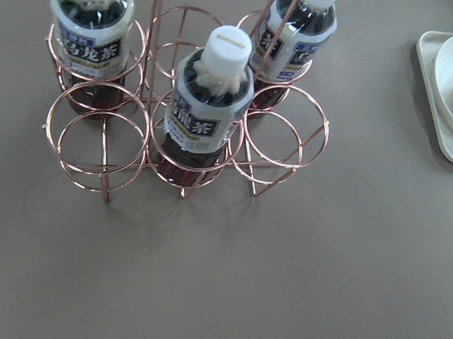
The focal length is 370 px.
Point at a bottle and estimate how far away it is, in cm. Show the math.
Position in the image: (212, 91)
Endpoints: (175, 87), (248, 106)
Apparent size = sqrt((248 - 175)**2 + (106 - 87)**2) = 75 px
True size ~ 5.6 cm
Distance from the camera = focal length * true size / apparent size = 370 * 5.6 / 75 = 27.6 cm
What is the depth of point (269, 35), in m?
0.330
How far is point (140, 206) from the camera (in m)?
0.425
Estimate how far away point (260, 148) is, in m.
0.476
